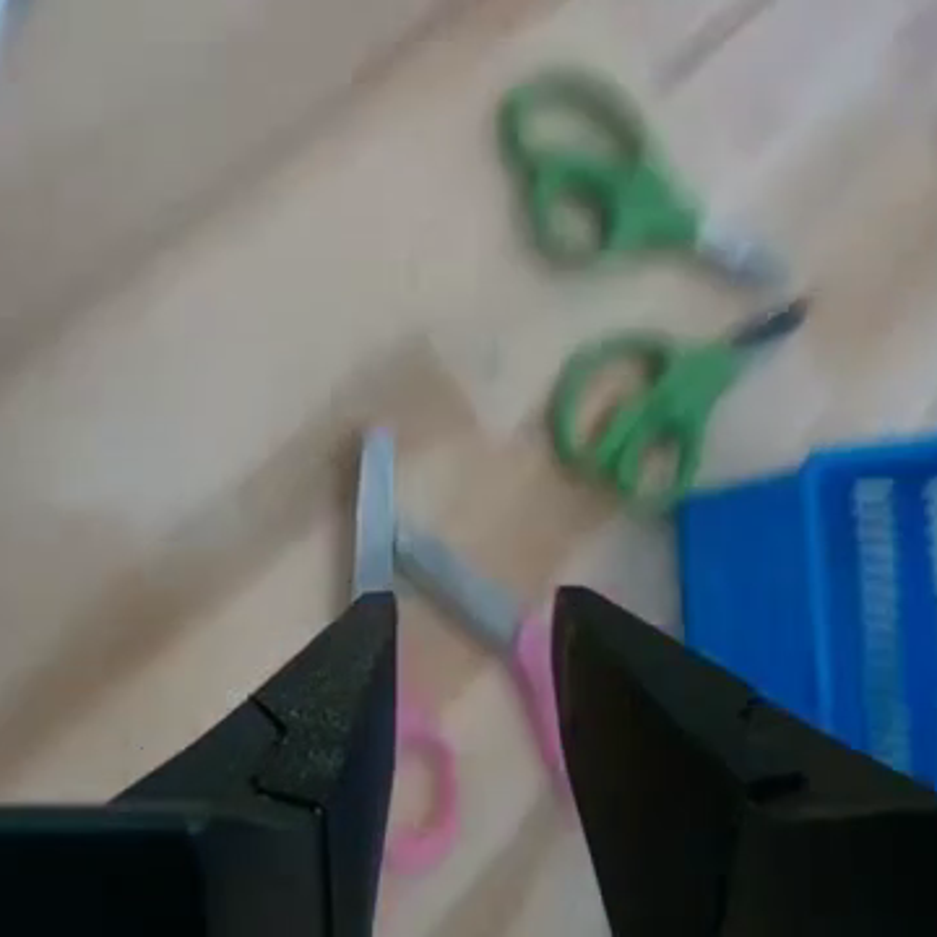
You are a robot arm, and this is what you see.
How much reach is still needed along the approach axis to get level with the blue basket at <852, 597>?
Answer: 7.1 inches or so.
left shift needed to align gripper with the blue basket at <852, 597>? (yes/no)
Answer: No
